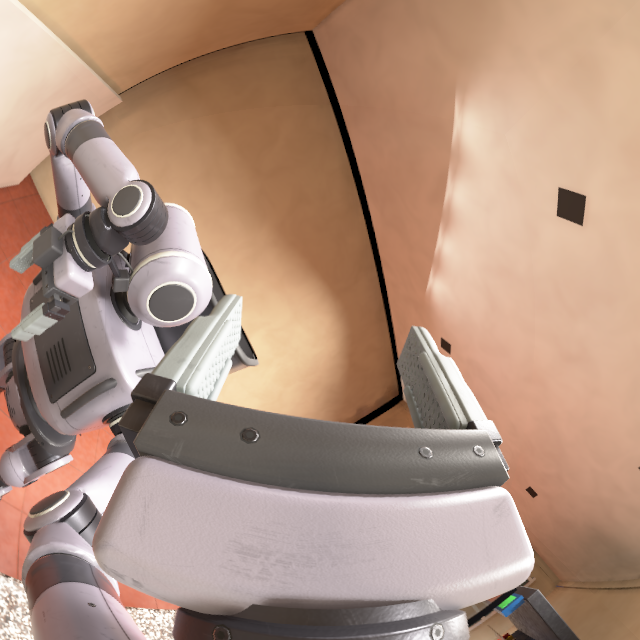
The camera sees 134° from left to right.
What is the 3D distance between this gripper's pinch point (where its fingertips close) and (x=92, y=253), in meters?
0.26

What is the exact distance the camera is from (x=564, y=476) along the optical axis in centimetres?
146.6

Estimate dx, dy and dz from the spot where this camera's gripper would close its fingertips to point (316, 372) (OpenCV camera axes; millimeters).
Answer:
(-55, 778, 3889)

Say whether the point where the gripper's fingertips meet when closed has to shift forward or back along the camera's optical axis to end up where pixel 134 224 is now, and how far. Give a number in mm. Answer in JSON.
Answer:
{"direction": "forward", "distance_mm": 67}

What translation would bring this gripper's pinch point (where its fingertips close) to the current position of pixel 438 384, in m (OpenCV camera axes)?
(0.047, 0.020, -0.048)

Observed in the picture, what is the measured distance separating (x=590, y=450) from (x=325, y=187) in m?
3.47

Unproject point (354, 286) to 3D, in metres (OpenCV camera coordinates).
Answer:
(0.450, -0.437, 3.540)

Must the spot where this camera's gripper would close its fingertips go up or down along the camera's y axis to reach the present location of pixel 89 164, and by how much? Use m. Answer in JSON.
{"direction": "up", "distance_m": 0.190}

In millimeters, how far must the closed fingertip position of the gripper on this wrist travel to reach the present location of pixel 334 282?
3267

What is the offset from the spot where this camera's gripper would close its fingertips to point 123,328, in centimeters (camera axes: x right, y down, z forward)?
(-34.1, 0.8, 23.5)

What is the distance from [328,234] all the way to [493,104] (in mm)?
2267

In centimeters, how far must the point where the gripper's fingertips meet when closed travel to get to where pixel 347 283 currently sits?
336.9

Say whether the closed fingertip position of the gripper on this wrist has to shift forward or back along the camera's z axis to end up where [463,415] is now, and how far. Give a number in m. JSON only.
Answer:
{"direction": "back", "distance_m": 0.065}

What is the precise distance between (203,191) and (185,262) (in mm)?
2408

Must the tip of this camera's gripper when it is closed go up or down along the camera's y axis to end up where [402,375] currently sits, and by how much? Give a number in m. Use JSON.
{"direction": "down", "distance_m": 0.025}

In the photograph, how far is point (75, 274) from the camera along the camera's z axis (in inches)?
8.02

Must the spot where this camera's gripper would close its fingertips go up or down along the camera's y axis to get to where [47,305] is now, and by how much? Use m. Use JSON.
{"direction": "up", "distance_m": 0.023}

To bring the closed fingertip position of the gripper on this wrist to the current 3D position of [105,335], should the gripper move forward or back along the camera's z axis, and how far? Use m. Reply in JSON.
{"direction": "forward", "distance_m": 0.183}

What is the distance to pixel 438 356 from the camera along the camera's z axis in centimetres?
12.2

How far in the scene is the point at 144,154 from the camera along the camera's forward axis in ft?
5.93
